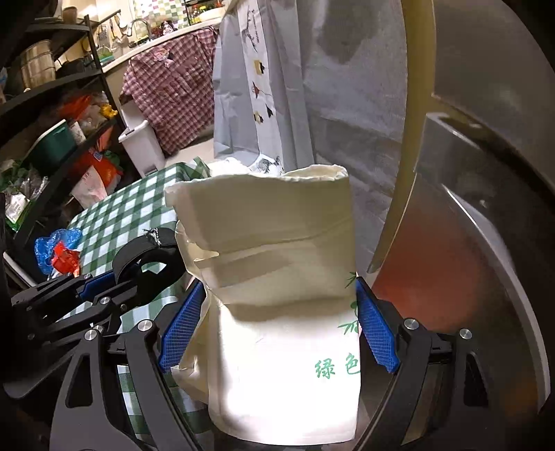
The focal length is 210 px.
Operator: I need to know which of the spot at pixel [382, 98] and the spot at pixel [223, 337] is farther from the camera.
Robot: The spot at pixel [382, 98].
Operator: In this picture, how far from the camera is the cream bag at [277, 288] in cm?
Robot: 10.1 centimetres.
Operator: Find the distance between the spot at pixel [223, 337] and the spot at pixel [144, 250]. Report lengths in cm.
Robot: 7.5 centimetres.
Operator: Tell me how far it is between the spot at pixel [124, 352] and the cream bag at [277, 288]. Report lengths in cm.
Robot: 7.6 centimetres.
